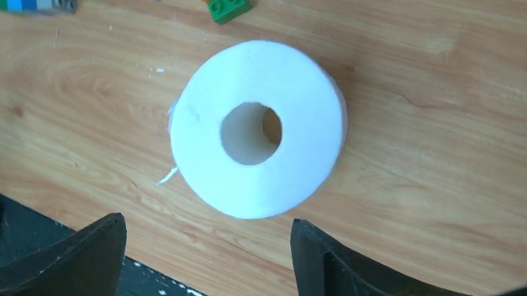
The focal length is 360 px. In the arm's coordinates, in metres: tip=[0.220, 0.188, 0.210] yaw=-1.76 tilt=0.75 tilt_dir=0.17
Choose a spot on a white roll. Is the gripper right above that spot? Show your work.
White roll: at (252, 177)
Spot straight below the gripper: (253, 184)
Error right in the picture ≈ -0.001 m
Error up in the picture ≈ 0.004 m
Picture right, in the arm's axes = (cos(yaw), sin(yaw)) = (cos(-1.76), sin(-1.76)) = (-0.188, -0.982)
Picture up, in the arm's axes = (-sin(yaw), cos(yaw)) = (0.982, -0.188)
Move = error right * picture right + error up * picture up = -0.001 * (-0.188, -0.982) + 0.004 * (0.982, -0.188) = (0.004, 0.000) m
Goal = tip + move = (0.220, 0.188) + (0.004, 0.000) = (0.224, 0.188) m
Length of the move = sqrt(0.004^2 + 0.000^2) = 0.004 m
Lined up (within 0.02 m)? 0.004 < 0.02, so yes
